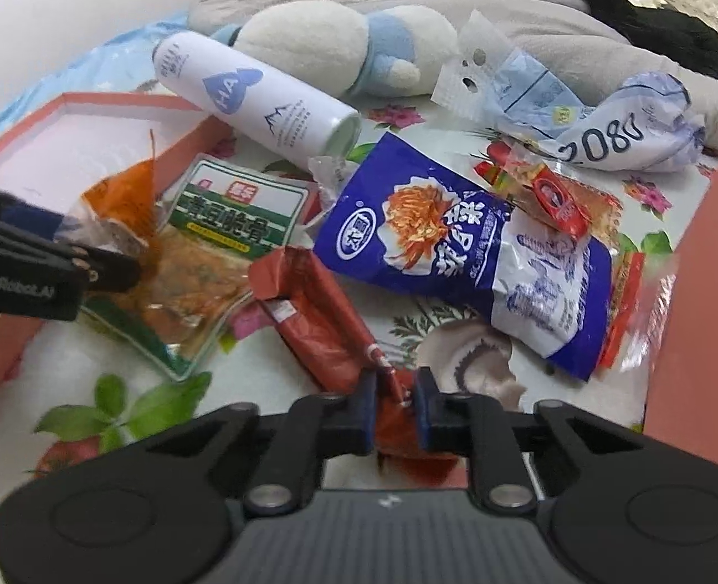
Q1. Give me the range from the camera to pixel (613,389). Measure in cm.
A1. 19.1 centimetres

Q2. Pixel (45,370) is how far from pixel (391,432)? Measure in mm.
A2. 210 millimetres

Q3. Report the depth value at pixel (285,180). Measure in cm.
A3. 25.8 centimetres

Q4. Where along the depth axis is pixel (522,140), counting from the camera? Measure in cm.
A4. 32.4 centimetres

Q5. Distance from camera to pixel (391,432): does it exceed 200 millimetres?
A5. no

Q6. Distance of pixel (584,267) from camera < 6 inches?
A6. no

